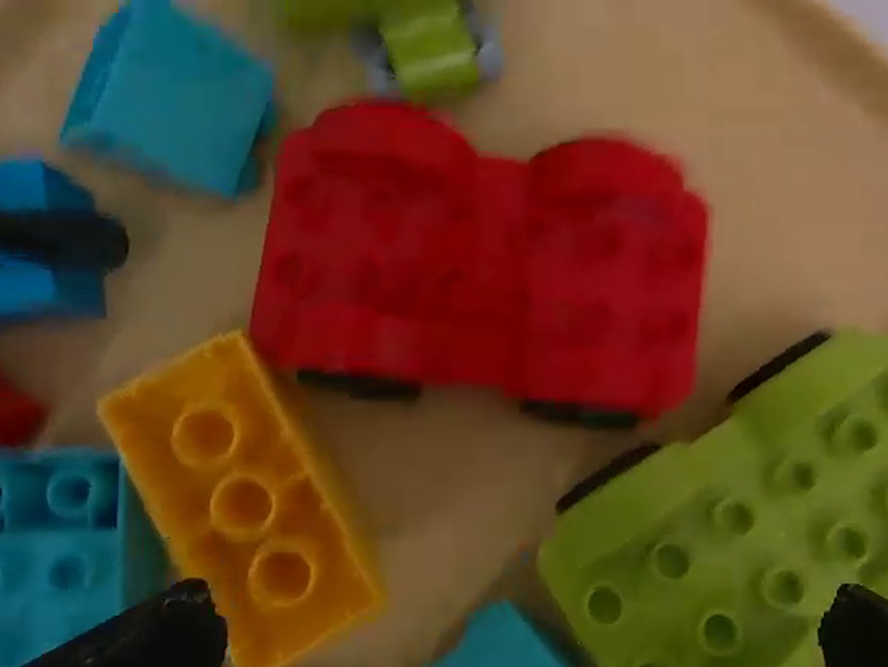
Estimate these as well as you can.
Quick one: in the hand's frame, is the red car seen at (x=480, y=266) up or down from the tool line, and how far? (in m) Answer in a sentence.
In gripper coordinates, the vertical correction needed to align with the red car seen at (x=480, y=266) is 0.04 m up.
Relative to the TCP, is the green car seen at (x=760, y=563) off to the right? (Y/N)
Y
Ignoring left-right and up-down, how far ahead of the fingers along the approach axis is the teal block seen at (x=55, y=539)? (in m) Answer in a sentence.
The forward distance from the fingertips along the tool axis to the teal block seen at (x=55, y=539) is 0.03 m.
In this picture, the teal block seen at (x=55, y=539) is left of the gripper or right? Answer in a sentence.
With respect to the fingers, the teal block seen at (x=55, y=539) is located on the left.
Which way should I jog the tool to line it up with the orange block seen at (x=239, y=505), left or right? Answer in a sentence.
Relative to the end effector, the orange block seen at (x=239, y=505) falls on the left.
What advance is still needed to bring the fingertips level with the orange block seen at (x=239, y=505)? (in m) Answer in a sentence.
Looking down the gripper's axis, the fingertips are behind the orange block seen at (x=239, y=505) by 0.03 m.
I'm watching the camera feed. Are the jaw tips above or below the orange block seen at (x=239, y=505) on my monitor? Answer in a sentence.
The jaw tips appear below the orange block seen at (x=239, y=505) in the image.
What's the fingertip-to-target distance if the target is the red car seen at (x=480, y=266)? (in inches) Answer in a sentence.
The red car seen at (x=480, y=266) is located 3 in from the end effector's fingertips.
